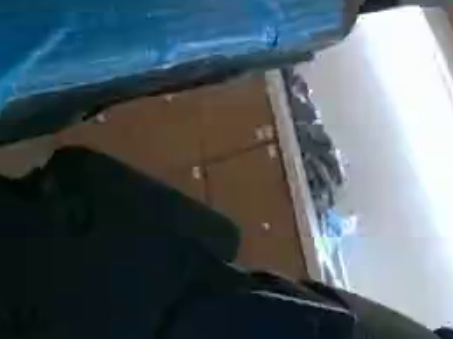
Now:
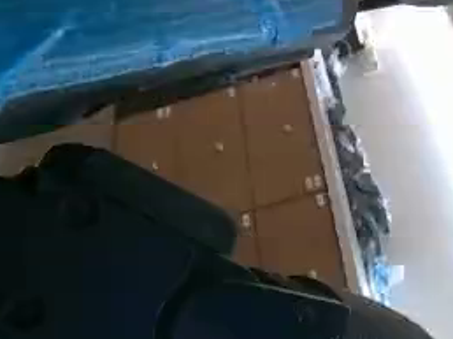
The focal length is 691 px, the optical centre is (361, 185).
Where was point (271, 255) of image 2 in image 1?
[222, 208]
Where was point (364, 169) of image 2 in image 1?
[316, 120]
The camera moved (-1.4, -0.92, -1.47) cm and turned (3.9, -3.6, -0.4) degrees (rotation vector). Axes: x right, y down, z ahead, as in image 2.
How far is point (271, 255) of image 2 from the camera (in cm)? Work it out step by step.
Same point in image 1: (222, 208)
Lens distortion: small
Without the rotation = (222, 208) rotated by (-3.9, 3.6, 0.4) degrees = (266, 254)
Shift in x = 266 − 271 = -5 px, too small to triangulate
Depth ≈ 241.2 cm
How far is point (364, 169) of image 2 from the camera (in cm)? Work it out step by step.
Same point in image 1: (316, 120)
Lens distortion: small
Without the rotation = (316, 120) rotated by (-3.9, 3.6, 0.4) degrees = (360, 167)
Shift in x = 360 − 364 = -4 px, too small to triangulate
Depth ≈ 271.2 cm
